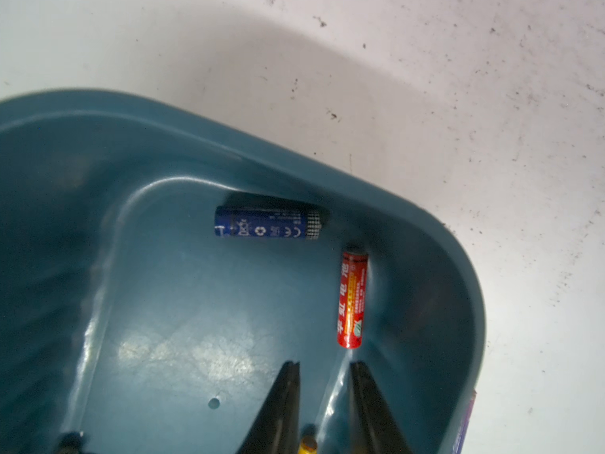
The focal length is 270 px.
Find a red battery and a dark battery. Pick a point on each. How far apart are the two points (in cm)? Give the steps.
Red battery: pixel (355, 260), depth: about 13.7 cm
Dark battery: pixel (236, 222), depth: about 12.2 cm
Difference in the image plane: about 5.9 cm
Depth difference = 13.7 - 12.2 = 1.5 cm
Straight-line distance = sqrt(difference in the image plane^2 + depth difference^2) = sqrt(5.9^2 + 1.5^2) = 6.1 cm
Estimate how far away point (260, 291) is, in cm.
13.8
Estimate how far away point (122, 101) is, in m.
0.063
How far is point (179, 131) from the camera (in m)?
0.067
